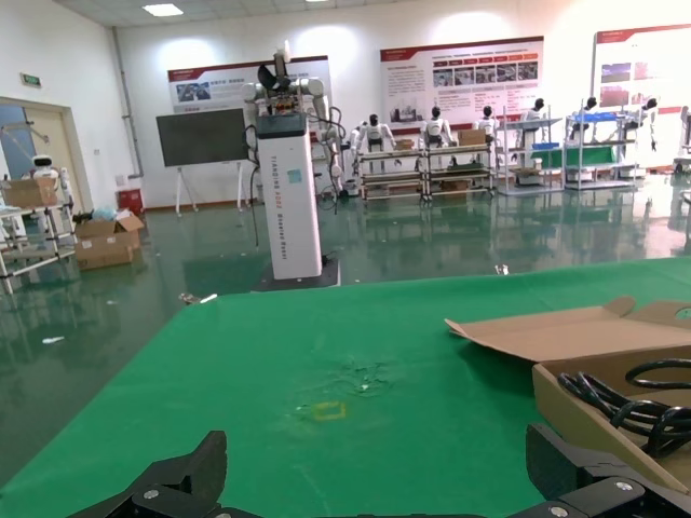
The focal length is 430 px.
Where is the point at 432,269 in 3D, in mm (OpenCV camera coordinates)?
(695, 95, 3286)

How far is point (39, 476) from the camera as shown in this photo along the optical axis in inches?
17.79

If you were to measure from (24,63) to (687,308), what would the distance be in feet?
21.89

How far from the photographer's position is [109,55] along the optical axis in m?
6.39

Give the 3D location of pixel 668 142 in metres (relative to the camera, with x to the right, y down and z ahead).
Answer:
(4.792, -1.674, 6.151)

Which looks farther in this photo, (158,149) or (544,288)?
(158,149)

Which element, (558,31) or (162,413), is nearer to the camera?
(162,413)

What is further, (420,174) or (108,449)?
(420,174)

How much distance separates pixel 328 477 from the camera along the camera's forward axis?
0.42 metres

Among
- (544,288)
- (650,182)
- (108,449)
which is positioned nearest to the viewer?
(108,449)

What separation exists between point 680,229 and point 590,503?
467.2cm

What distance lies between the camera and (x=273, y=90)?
276.6cm

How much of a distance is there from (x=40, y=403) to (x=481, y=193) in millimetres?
5178

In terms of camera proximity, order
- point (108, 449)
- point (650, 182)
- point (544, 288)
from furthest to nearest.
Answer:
point (650, 182) → point (544, 288) → point (108, 449)

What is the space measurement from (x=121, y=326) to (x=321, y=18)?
5381 mm

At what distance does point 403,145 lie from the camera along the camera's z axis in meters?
5.97

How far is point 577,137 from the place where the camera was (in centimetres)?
554.7

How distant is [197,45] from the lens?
6.37 meters

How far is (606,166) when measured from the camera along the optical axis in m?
5.48

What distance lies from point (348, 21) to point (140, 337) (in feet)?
18.22

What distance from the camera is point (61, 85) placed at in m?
5.55

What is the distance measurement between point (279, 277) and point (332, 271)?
0.39 metres

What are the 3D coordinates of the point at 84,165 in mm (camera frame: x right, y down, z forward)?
(-3623, -1283, 5899)
